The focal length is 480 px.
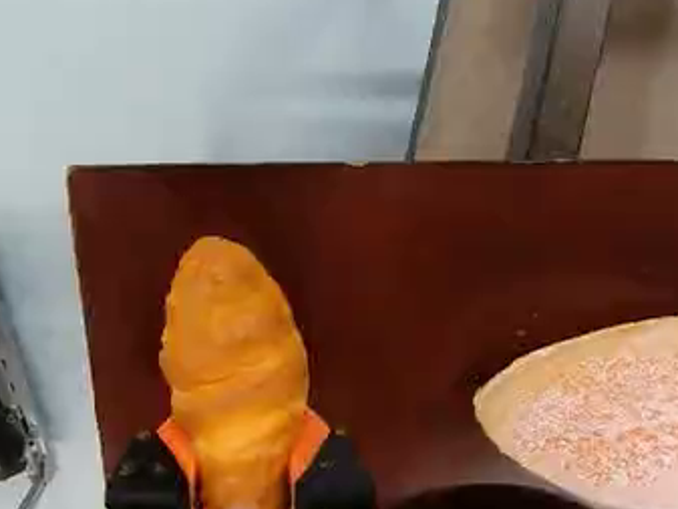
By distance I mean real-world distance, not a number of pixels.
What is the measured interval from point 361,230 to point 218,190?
0.053m

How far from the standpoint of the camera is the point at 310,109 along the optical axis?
2.980 ft

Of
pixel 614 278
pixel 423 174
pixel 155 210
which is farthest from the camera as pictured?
pixel 614 278

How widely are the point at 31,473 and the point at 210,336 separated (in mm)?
996

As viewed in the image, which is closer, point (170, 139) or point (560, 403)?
point (560, 403)

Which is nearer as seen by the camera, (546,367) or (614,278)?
(546,367)

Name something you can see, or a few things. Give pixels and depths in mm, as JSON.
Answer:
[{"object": "croissant", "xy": [234, 336], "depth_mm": 141}]

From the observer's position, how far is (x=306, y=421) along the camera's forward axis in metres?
0.158

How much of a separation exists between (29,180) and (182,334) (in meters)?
0.868

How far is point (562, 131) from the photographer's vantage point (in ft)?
1.069

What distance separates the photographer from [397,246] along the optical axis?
7.40 inches

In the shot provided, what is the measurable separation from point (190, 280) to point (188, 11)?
836 mm

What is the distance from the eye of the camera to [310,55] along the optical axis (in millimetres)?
895

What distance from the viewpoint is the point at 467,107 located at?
44.8 cm

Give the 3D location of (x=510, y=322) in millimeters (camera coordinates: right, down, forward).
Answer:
(66, 28, 205)

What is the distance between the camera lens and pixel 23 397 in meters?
0.840

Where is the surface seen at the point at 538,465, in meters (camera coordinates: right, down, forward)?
(0.070, 0.075, 0.175)

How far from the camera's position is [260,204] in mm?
173
